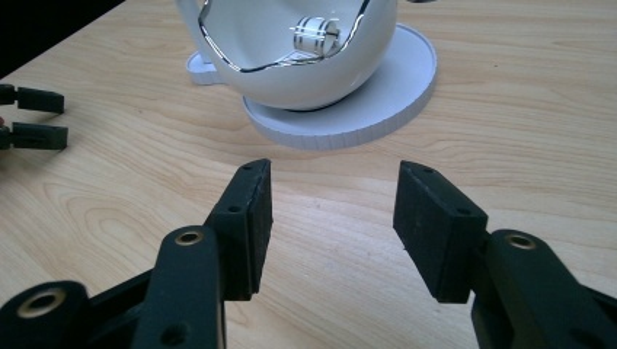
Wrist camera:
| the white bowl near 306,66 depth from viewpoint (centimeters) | 18.6 |
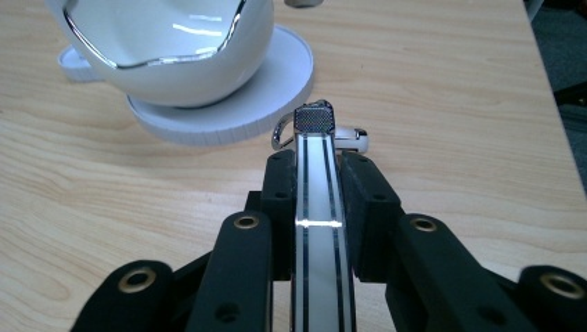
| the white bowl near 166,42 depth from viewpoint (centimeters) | 25.4 |
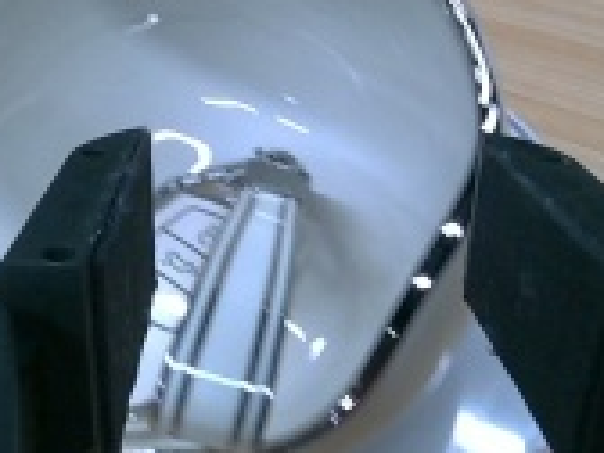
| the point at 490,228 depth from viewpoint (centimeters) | 9.7 |
